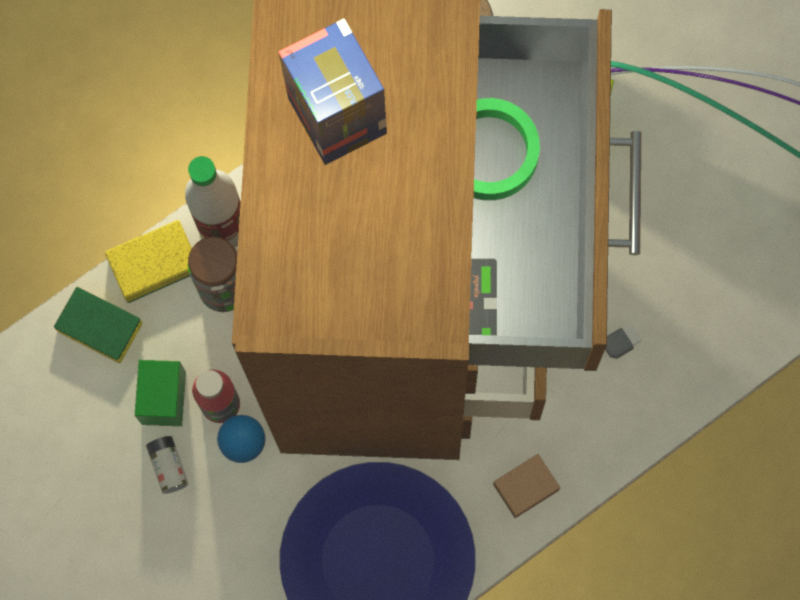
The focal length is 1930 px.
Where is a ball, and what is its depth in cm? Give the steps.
Location: (241, 438)
Endpoints: (224, 422), (257, 455)
Size in the image = sqrt((257 - 224)**2 + (455 - 422)**2) = 47 px
Physical size ~ 5.5 cm
Distance from the camera = focal length * physical size / size in the image = 1930 * 5.5 / 47 = 225.9 cm
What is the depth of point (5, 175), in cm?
315.1
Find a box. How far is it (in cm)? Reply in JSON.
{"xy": [334, 91], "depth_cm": 169.0}
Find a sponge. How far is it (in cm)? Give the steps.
Location: (151, 261)
Endpoints: (116, 277), (190, 245)
Size in the image = sqrt((190 - 116)**2 + (277 - 245)**2) = 81 px
Physical size ~ 9.7 cm
Distance from the camera = focal length * physical size / size in the image = 1930 * 9.7 / 81 = 231.1 cm
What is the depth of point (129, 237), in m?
3.122
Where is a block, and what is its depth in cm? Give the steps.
Location: (160, 393)
Endpoints: (157, 425), (162, 361)
Size in the image = sqrt((162 - 157)**2 + (425 - 361)**2) = 64 px
Physical size ~ 7.6 cm
Distance from the camera = focal length * physical size / size in the image = 1930 * 7.6 / 64 = 229.2 cm
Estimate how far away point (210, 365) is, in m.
2.323
